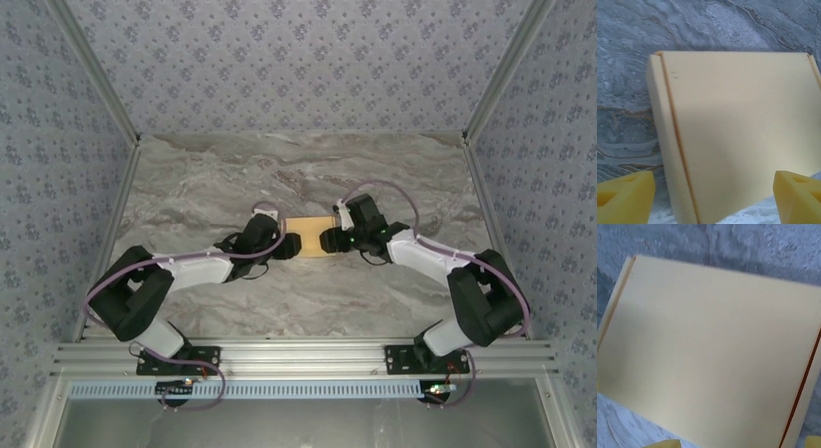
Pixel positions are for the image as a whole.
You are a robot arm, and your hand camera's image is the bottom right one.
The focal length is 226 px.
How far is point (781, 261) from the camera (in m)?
0.170
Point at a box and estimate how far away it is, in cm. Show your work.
Pixel: (711, 374)
Edges: (679, 436), (737, 272)
Apparent span = sqrt((737 - 679)^2 + (436 - 272)^2) = 174 px
True span: about 10.1 cm
Depth = focal length * true span / apparent span = 226 * 10.1 / 174 = 13.1 cm
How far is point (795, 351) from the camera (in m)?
0.114
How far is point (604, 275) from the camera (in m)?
0.233
